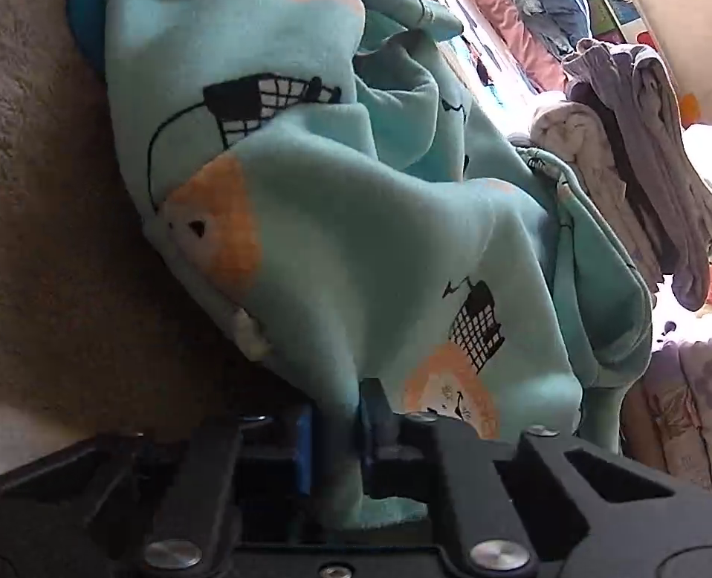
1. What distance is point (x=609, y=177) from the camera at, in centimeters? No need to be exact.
About 48 centimeters
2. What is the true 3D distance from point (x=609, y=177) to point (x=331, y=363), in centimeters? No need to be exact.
About 45 centimeters
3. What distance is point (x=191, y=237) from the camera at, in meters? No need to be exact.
About 0.12 meters
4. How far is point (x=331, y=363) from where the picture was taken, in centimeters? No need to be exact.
About 13 centimeters
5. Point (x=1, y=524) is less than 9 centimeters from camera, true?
Yes
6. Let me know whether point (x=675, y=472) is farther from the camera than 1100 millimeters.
No
